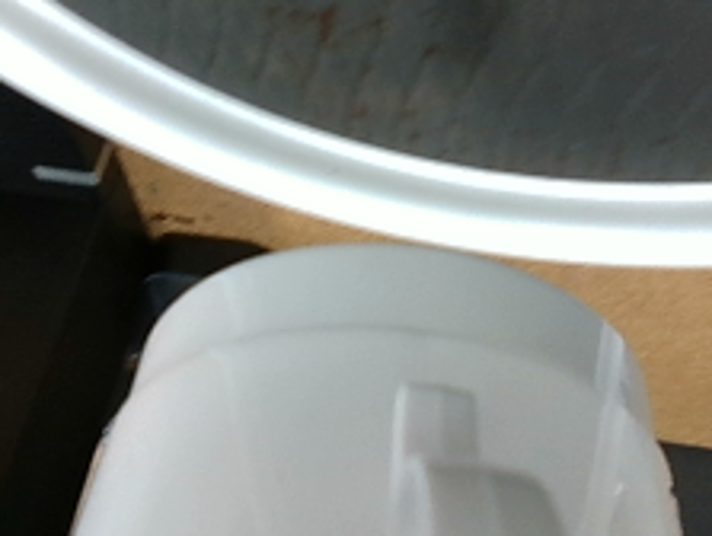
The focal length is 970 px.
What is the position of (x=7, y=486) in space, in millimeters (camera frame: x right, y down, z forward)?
(-158, 99, 449)

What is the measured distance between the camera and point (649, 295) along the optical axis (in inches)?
22.21

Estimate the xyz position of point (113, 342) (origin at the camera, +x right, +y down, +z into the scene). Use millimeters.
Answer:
(-138, 43, 555)

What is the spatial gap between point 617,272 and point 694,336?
82 millimetres

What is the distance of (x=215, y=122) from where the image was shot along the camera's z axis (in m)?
0.198

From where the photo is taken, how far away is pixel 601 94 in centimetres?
18.1

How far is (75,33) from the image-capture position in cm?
18.7

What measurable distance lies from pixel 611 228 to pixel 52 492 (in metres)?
0.379

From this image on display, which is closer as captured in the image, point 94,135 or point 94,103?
point 94,103

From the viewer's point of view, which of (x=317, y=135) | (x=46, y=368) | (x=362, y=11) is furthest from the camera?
(x=46, y=368)

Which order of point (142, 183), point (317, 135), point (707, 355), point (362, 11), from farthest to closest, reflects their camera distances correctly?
point (707, 355), point (142, 183), point (317, 135), point (362, 11)

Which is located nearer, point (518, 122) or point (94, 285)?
point (518, 122)

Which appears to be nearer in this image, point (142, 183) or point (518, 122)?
point (518, 122)

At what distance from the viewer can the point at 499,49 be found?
6.94 inches

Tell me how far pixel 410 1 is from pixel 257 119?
0.147 feet

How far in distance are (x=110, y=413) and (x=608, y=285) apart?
0.293 m

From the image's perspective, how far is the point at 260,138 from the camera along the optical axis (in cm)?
19.9

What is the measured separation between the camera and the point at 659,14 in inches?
6.45

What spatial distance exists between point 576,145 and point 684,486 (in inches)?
23.08

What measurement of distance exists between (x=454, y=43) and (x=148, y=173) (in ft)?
1.287

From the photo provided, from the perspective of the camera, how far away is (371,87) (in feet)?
0.621

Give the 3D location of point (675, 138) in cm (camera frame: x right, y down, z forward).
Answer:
(6.1, -2.5, 18.7)

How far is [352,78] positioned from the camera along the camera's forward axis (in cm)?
18.8
